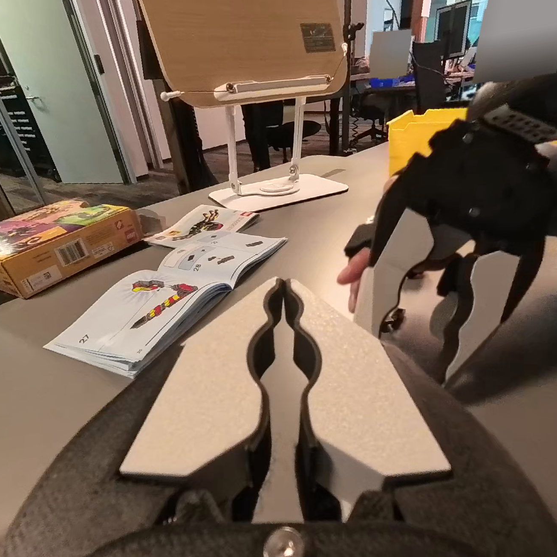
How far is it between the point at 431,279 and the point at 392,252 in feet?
0.531

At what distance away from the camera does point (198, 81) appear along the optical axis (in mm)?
506

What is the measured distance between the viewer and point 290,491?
16.3 centimetres

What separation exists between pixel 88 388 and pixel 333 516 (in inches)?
7.45

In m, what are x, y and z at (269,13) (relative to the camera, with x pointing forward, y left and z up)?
(0.565, 0.012, 0.387)

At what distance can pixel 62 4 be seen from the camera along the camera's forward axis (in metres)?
3.518

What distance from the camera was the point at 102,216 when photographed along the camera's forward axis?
432 millimetres

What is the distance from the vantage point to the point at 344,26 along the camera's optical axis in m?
1.043

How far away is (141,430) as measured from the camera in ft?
0.229

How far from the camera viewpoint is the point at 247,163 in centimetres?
453.8

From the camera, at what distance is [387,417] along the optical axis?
0.072 m

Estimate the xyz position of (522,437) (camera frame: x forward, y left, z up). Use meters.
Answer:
(0.178, -0.137, -0.090)

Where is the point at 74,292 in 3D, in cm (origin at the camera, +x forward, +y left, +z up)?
(37.4, 21.6, -1.9)

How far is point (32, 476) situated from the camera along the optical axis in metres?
0.183
